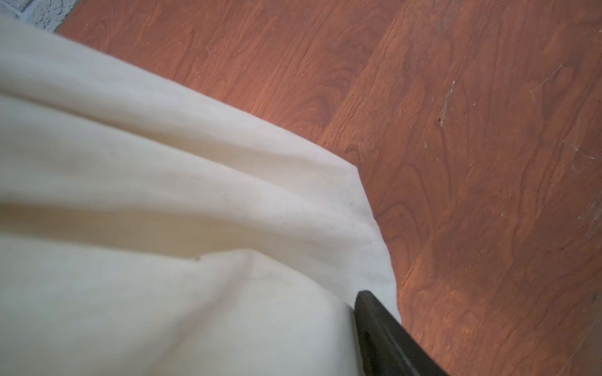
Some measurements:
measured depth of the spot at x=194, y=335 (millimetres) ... 73
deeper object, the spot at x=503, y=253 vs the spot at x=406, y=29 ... spot at x=406, y=29
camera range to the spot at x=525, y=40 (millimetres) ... 235
